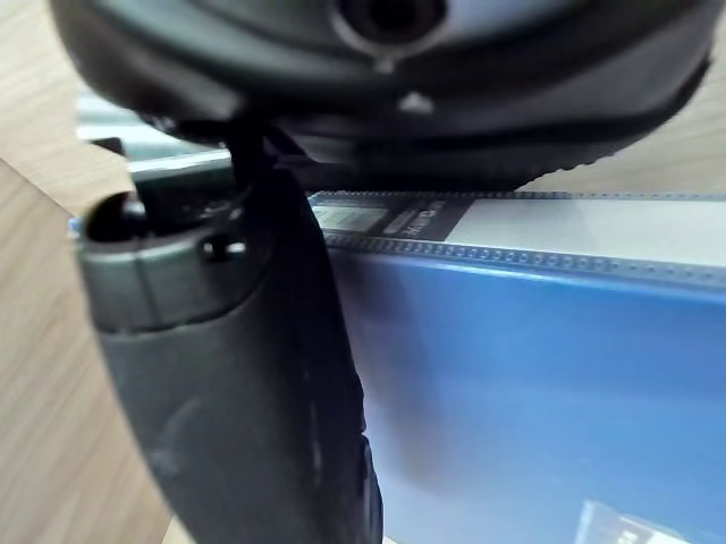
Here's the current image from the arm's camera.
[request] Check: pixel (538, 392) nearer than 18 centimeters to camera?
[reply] Yes
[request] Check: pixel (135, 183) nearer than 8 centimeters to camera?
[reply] Yes
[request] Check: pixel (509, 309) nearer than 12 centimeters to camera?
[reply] Yes
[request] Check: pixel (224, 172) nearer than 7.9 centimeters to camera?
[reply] Yes
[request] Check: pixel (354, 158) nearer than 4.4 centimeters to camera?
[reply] No
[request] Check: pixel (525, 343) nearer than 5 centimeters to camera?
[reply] No
